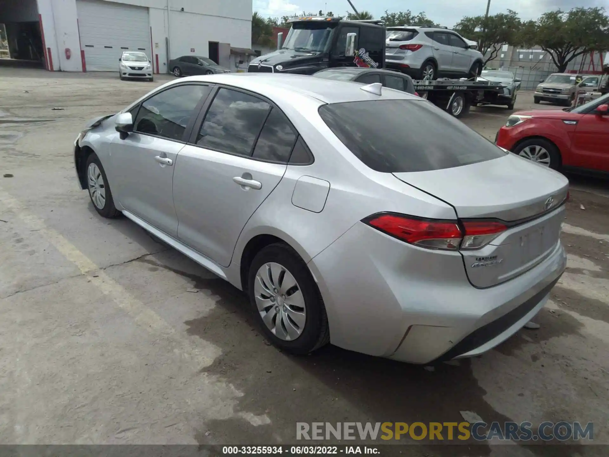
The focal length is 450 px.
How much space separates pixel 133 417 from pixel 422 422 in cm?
155

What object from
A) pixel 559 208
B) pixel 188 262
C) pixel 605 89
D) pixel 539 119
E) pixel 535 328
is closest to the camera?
pixel 559 208

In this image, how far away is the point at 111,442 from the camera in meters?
2.23

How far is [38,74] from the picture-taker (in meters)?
24.4

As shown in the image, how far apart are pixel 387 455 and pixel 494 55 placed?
187 feet

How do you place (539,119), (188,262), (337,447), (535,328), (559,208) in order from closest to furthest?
1. (337,447)
2. (559,208)
3. (535,328)
4. (188,262)
5. (539,119)

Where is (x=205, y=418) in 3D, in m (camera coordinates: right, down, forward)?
(-0.53, 1.01, 2.39)

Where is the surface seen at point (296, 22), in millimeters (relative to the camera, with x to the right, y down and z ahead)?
(-215, -5281, 11555)

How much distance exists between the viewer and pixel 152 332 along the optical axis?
10.1ft

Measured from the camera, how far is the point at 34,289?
350 cm

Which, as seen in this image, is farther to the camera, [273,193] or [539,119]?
[539,119]

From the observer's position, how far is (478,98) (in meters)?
15.6

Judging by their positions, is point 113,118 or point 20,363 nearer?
point 20,363

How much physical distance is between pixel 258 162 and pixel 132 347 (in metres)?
1.44

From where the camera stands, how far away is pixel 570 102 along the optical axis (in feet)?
77.9

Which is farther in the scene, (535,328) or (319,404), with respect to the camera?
(535,328)

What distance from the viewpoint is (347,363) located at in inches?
114

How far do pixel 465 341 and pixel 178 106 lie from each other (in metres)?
2.86

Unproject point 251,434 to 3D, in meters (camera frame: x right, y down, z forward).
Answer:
(-0.27, 1.06, 2.32)

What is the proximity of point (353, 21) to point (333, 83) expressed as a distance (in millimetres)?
8790

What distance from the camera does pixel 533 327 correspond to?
132 inches

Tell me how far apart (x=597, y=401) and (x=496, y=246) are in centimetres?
129

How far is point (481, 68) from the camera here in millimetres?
15766
